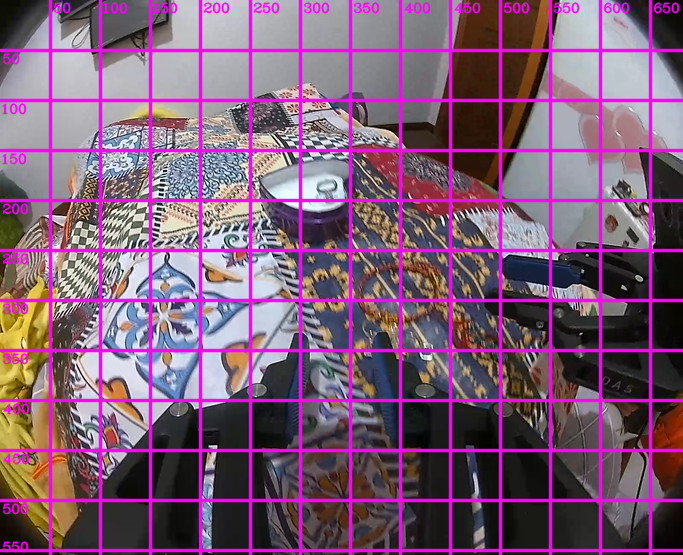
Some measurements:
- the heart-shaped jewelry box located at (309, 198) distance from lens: 9 in.
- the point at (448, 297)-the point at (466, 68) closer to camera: The point at (448, 297).
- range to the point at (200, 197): 10 in.
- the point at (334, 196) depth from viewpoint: 9 in.
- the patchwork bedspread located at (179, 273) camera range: 7 in.
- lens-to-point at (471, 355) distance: 6 in.
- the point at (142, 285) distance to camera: 6 in.
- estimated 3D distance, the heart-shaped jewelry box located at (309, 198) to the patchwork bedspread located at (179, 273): 5 in.
